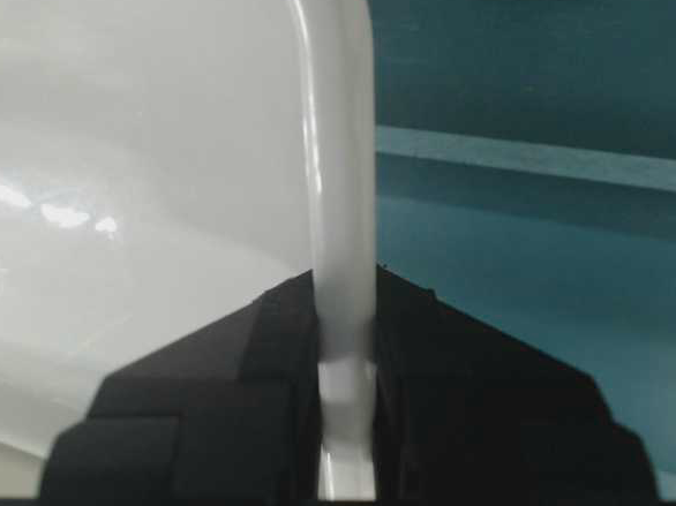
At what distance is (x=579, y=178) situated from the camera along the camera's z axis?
26.9cm

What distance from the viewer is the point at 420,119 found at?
282 mm

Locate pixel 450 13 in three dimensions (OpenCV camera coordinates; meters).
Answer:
(0.037, -0.080, 0.252)

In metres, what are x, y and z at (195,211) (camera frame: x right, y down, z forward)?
(-0.035, -0.010, 0.185)

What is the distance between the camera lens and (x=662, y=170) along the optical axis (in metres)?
0.256

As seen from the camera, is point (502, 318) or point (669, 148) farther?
point (502, 318)

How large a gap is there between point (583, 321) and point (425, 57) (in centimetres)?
12.6

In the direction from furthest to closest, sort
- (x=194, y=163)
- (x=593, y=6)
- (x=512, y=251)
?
(x=512, y=251) > (x=593, y=6) > (x=194, y=163)

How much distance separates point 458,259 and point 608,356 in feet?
0.243

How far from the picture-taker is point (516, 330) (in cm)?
32.4

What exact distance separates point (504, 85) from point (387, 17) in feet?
0.155

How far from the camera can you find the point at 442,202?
0.301 meters

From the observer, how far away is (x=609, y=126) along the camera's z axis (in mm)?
253

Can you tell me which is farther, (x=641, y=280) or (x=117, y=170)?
(x=641, y=280)

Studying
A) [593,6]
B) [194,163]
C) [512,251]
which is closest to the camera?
[194,163]

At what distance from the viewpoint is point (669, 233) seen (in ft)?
0.883

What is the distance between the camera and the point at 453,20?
0.830ft

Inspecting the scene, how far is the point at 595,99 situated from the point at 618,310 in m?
0.091

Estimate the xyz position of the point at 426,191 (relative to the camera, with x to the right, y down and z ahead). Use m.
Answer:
(0.035, -0.024, 0.301)

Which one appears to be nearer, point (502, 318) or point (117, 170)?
point (117, 170)

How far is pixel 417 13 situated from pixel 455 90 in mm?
30

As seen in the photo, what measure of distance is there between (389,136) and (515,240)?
64mm

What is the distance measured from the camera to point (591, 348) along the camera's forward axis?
313mm
